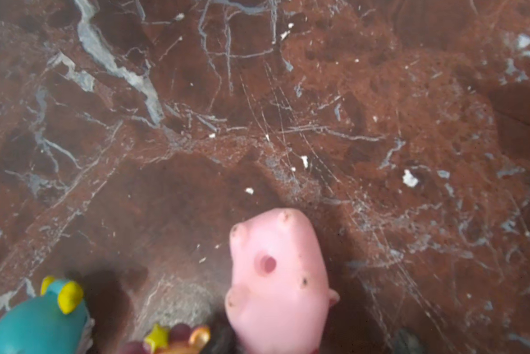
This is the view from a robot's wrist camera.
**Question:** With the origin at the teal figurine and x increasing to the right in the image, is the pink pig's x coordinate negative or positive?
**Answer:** Positive

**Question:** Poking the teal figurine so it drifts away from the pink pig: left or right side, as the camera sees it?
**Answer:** Right

